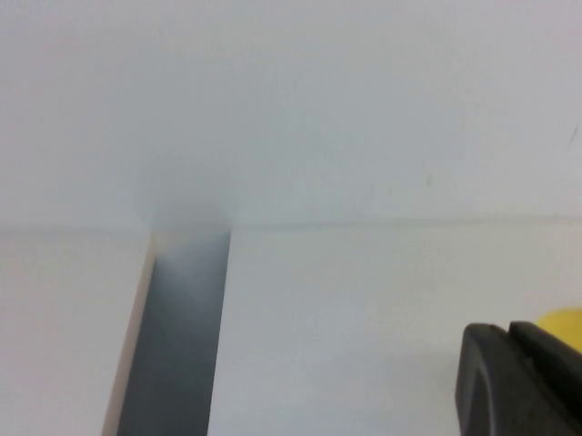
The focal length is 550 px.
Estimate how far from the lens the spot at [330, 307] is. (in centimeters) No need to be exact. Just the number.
47
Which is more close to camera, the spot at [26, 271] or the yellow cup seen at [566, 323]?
yellow cup seen at [566, 323]
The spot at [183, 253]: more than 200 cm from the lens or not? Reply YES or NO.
NO.
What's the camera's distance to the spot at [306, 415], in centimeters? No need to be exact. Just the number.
37
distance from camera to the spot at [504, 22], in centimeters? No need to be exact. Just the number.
53
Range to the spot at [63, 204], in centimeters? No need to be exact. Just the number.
59
